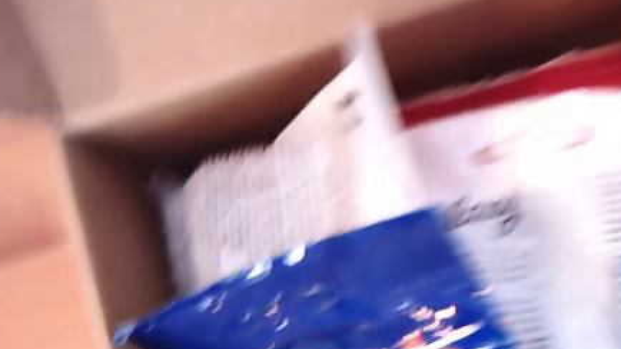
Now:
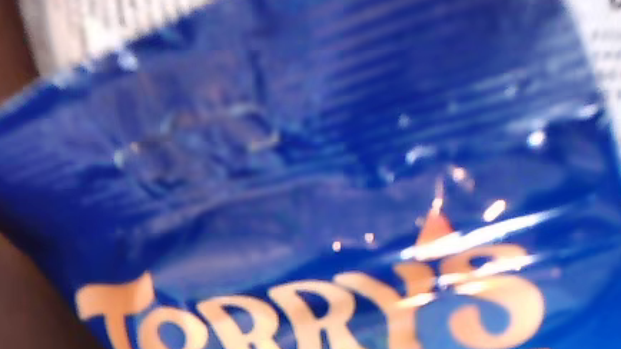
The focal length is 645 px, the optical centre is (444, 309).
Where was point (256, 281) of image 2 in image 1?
out of view
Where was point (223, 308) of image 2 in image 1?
out of view
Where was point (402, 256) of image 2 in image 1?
out of view
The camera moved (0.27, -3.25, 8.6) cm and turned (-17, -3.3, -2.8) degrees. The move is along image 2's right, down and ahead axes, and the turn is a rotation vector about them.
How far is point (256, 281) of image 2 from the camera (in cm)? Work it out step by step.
Same point in image 1: out of view, so can't triangulate
Depth ≈ 10.5 cm
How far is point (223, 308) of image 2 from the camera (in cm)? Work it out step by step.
Same point in image 1: out of view, so can't triangulate
Depth ≈ 10.7 cm
